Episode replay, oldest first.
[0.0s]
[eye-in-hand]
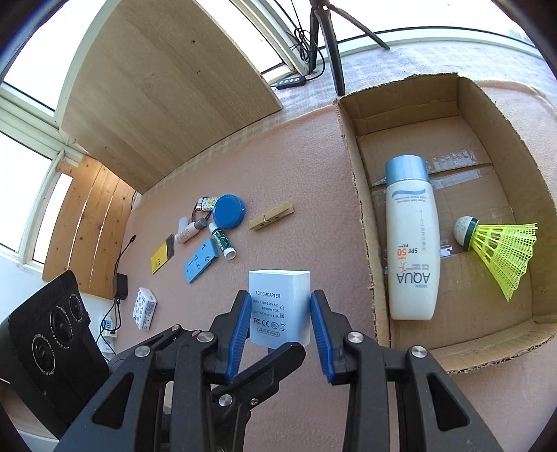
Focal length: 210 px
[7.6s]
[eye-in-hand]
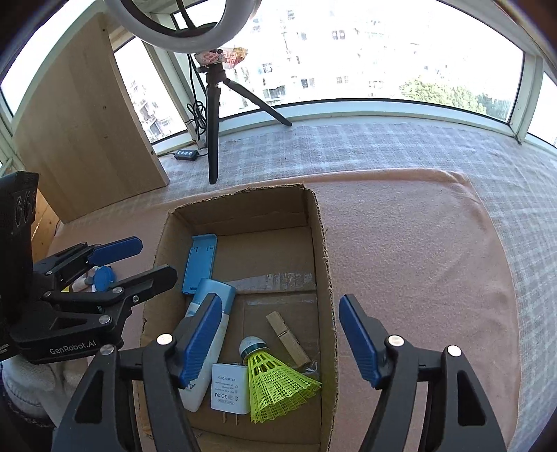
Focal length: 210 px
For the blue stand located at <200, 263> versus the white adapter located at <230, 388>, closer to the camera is the white adapter.
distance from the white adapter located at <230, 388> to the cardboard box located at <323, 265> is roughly 5.3 inches
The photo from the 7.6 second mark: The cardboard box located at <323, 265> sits 6.8 inches from the camera.
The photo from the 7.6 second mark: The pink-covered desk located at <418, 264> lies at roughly 8.0 inches from the camera.
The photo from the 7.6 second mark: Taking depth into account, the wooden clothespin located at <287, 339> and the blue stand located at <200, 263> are 5.4 inches apart.
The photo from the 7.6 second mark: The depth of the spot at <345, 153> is 12.4 inches.
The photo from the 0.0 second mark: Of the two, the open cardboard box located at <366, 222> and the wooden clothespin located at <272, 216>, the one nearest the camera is the open cardboard box.
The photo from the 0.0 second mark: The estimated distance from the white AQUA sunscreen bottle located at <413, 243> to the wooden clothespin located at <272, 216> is 6.4 inches.
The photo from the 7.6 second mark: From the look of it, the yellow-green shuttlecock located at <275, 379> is 5.4 inches from the camera.
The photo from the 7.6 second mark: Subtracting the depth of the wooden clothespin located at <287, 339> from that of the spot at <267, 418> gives -2.2 inches.
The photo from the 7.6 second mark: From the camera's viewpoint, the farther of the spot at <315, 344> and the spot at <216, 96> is the spot at <216, 96>.
